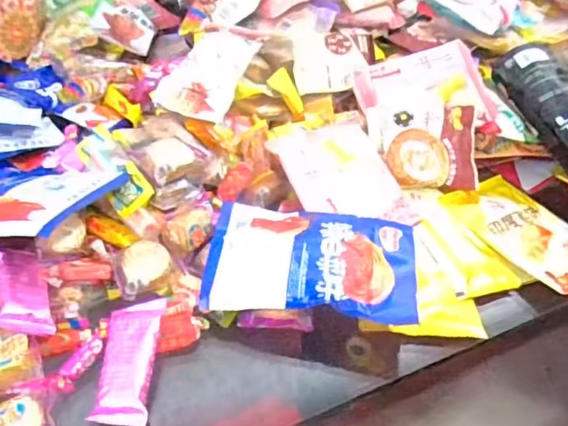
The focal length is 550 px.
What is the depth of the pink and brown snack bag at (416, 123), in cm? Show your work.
Edge pixels: (457, 39), (457, 190)
True size ≈ 16.1 cm
Size in the image = 190 − 39 = 151 px
Depth = focal length × true size / size in the image = 550 × 16.1 / 151 = 58.6 cm
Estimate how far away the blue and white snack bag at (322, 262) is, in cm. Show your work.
Edge pixels: (208, 255), (416, 271)
True size ≈ 18.1 cm
Size in the image = √((416 − 208)² + (271 − 255)²) = 209 px
Depth = focal length × true size / size in the image = 550 × 18.1 / 209 = 47.6 cm
